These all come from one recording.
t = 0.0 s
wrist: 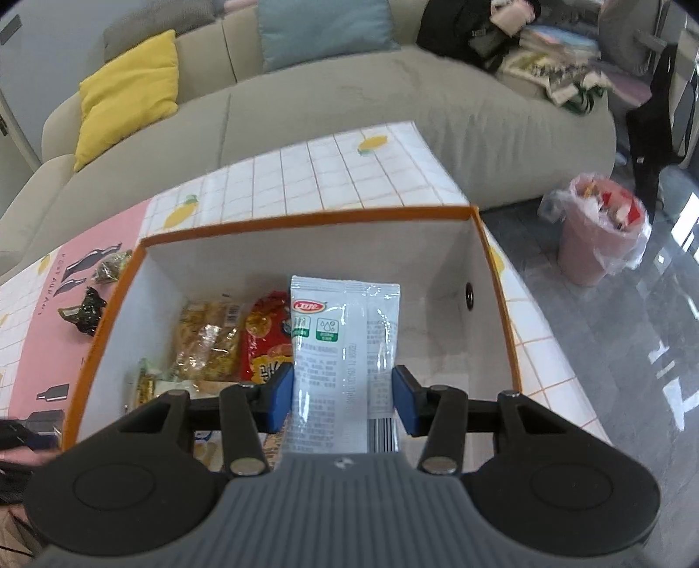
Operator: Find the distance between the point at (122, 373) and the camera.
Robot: 222 mm.
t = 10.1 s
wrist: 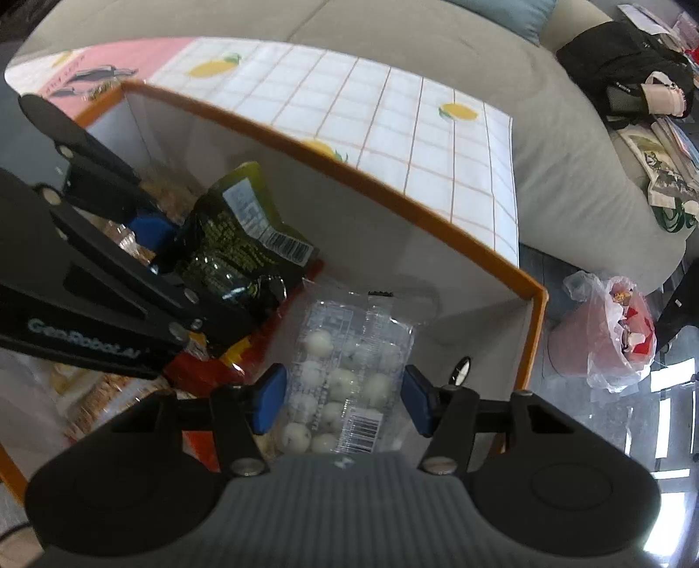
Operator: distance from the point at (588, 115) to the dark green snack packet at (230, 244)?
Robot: 756 mm.
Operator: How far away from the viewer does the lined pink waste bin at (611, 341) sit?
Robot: 467 mm.
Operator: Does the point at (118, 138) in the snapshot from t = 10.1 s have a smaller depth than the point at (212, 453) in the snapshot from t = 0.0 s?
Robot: Yes.
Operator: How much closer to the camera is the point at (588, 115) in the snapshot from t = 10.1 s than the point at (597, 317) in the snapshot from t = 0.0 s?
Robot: 169 mm.
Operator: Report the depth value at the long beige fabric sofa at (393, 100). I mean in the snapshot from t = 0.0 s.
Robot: 563 mm.
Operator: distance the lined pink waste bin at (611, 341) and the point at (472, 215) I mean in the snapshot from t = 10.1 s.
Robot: 458 mm.
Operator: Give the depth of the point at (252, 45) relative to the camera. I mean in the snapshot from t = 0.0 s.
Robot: 847 mm.
